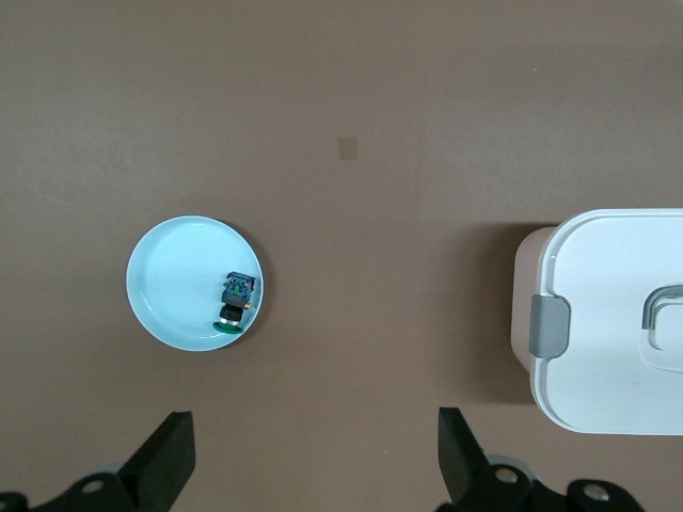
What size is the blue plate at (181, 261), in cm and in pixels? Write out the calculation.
Real size ~ 18.3 cm
Edge pixels: (127, 283), (263, 283)
Apparent size = 263 - 127 = 136 px
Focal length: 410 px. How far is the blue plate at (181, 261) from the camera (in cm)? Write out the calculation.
Distance = focal length * real size / apparent size = 410 * 18.3 / 136 = 55.2 cm
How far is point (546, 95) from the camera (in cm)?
54.0
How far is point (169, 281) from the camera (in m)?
0.568
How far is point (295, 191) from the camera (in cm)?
55.8
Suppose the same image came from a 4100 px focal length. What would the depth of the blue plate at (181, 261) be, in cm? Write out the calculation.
Distance = focal length * real size / apparent size = 4100 * 18.3 / 136 = 551.7 cm
